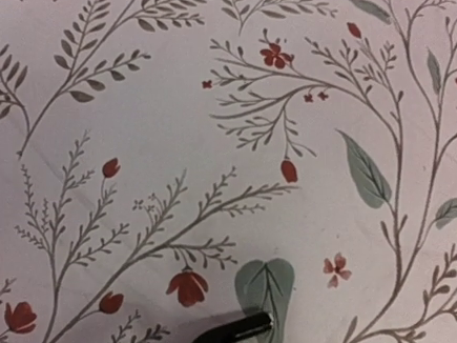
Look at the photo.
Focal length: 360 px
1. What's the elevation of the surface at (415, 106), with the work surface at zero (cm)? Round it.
0 cm
